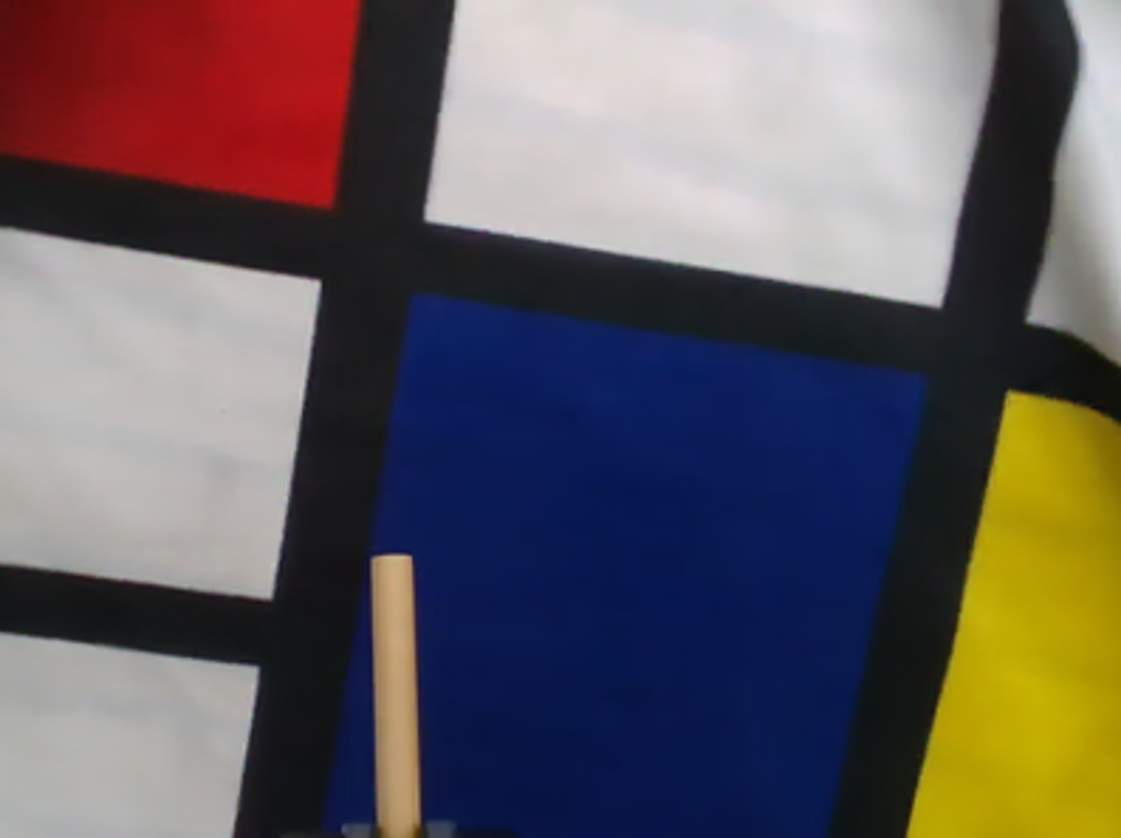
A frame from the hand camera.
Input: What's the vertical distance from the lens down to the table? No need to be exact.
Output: 38cm
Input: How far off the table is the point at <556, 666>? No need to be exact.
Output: 0cm
